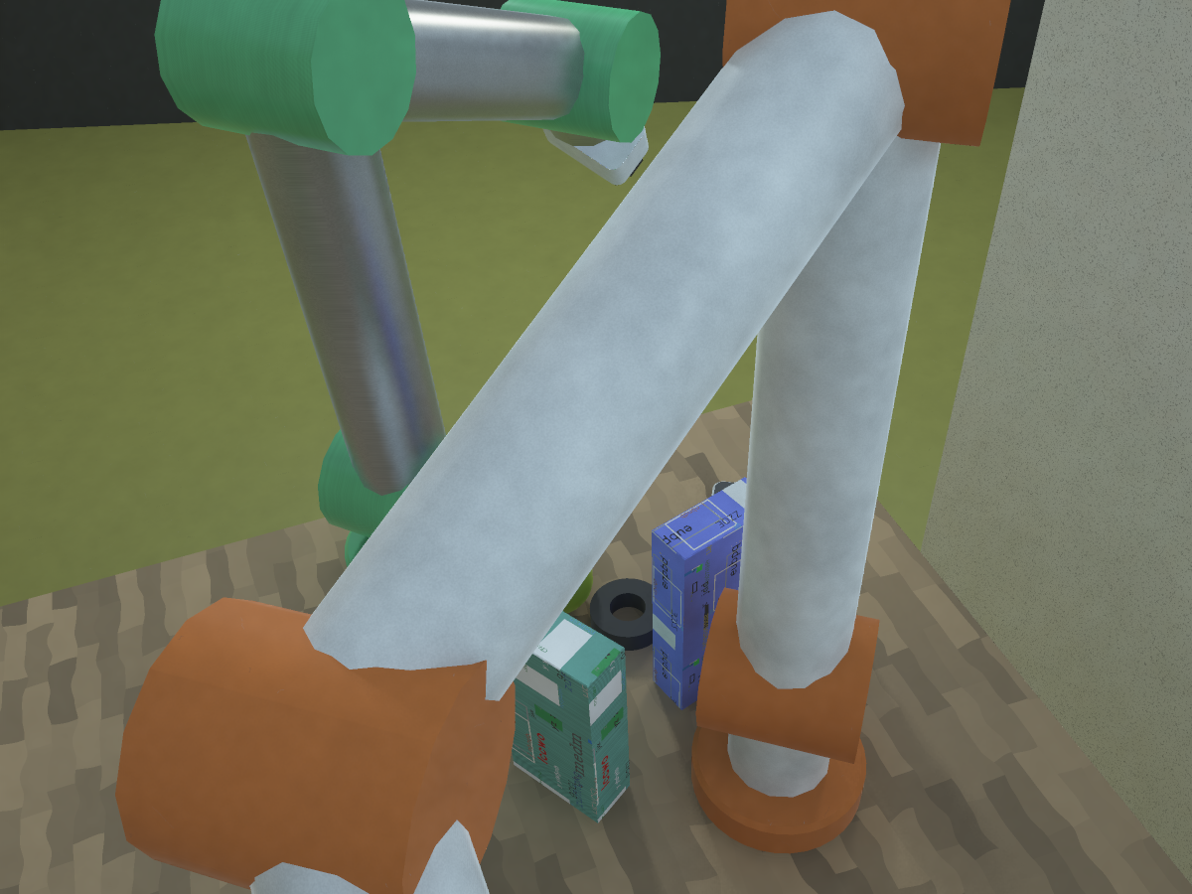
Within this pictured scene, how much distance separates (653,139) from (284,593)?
2.746 meters

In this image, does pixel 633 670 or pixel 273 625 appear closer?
pixel 273 625

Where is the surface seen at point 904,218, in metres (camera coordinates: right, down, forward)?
(0.141, -0.105, 0.504)

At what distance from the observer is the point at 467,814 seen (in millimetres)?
404

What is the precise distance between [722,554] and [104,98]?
3.560m

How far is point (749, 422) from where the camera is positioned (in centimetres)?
118.1

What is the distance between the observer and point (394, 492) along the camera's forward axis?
925 mm

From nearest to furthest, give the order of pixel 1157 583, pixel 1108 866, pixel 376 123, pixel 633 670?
1. pixel 376 123
2. pixel 1108 866
3. pixel 633 670
4. pixel 1157 583

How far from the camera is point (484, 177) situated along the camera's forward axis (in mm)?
3350

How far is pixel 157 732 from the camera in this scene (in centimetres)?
37.5

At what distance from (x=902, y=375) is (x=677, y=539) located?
187.3 cm

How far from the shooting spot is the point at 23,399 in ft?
8.576

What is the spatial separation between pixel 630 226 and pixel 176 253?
9.690 feet

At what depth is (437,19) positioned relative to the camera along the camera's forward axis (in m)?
0.759

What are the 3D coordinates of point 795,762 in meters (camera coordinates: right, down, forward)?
(0.141, 0.224, 0.780)

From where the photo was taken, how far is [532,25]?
854 millimetres

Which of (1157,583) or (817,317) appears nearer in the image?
(817,317)
